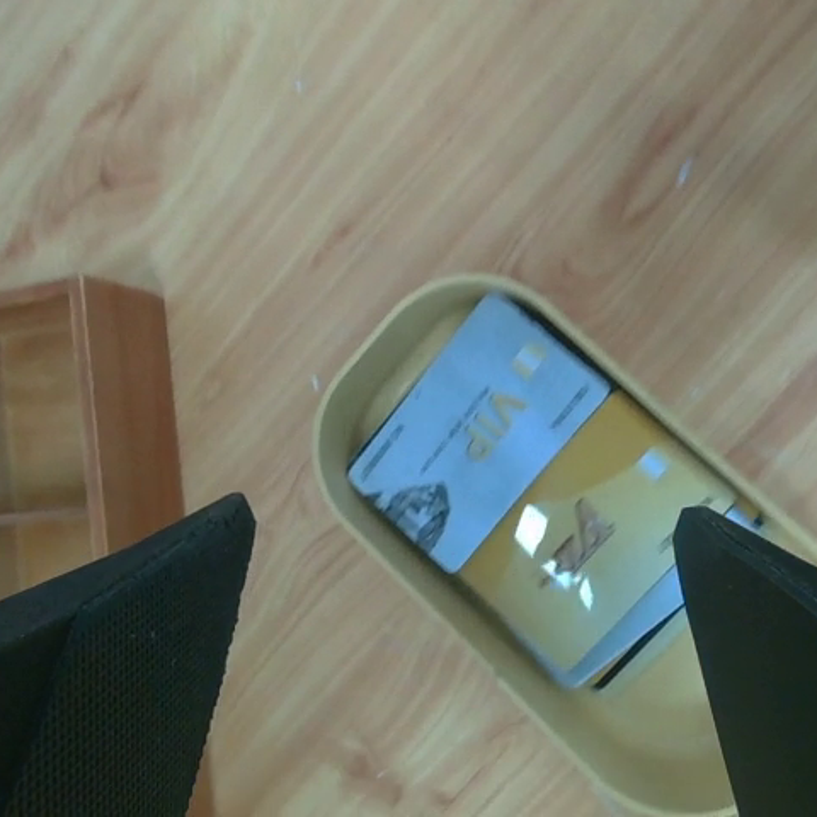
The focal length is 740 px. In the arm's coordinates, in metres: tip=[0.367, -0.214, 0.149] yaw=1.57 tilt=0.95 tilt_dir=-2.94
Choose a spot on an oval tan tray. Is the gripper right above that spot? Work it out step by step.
Oval tan tray: at (632, 731)
Going straight down, the gripper lands at: (554, 486)
Offset right in the image ≈ 0.026 m
Offset up in the image ≈ -0.088 m
Image right, in the arm's axes = (cos(yaw), sin(yaw)) = (cos(1.57), sin(1.57)) = (0.001, 1.000)
Image up, in the arm's axes = (-sin(yaw), cos(yaw)) = (-1.000, 0.001)
Move = offset right * image right + offset up * image up = 0.026 * (0.001, 1.000) + (-0.088) * (-1.000, 0.001) = (0.088, 0.026) m
Goal = tip + move = (0.367, -0.214) + (0.088, 0.026) = (0.455, -0.188) m
Distance to move = sqrt(0.088^2 + 0.026^2) = 0.092 m
Lined up (within 0.02 m)? 0.092 >= 0.02, so no
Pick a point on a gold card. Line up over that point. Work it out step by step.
Gold card: at (577, 554)
Going straight down, the gripper lands at: (554, 486)
Offset right in the image ≈ 0.007 m
Offset up in the image ≈ -0.023 m
Image right, in the arm's axes = (cos(yaw), sin(yaw)) = (cos(1.57), sin(1.57)) = (0.001, 1.000)
Image up, in the arm's axes = (-sin(yaw), cos(yaw)) = (-1.000, 0.001)
Move = offset right * image right + offset up * image up = 0.007 * (0.001, 1.000) + (-0.023) * (-1.000, 0.001) = (0.023, 0.007) m
Goal = tip + move = (0.367, -0.214) + (0.023, 0.007) = (0.390, -0.207) m
Distance to move = sqrt(0.023^2 + 0.007^2) = 0.024 m
Already lined up (within 0.02 m)? 0.024 >= 0.02, so no
